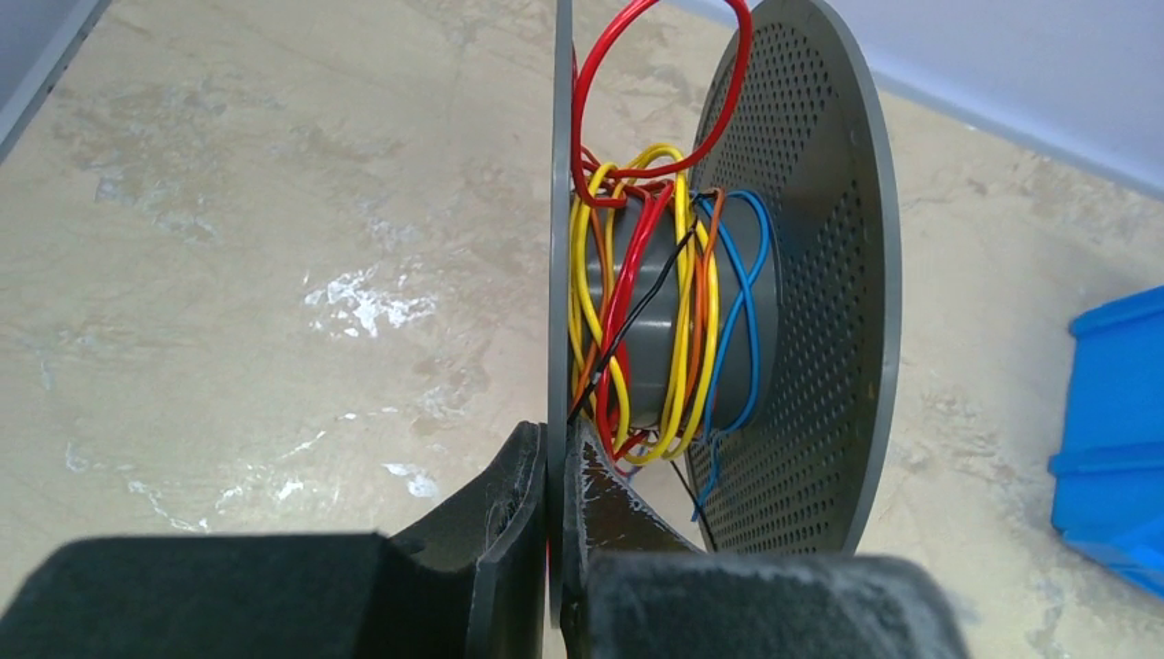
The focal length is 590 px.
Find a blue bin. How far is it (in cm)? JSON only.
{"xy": [1109, 463], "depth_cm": 42.9}
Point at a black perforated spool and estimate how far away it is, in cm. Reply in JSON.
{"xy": [802, 150], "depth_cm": 15.8}
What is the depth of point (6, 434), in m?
0.309
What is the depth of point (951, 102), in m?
0.591
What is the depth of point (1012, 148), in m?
0.579
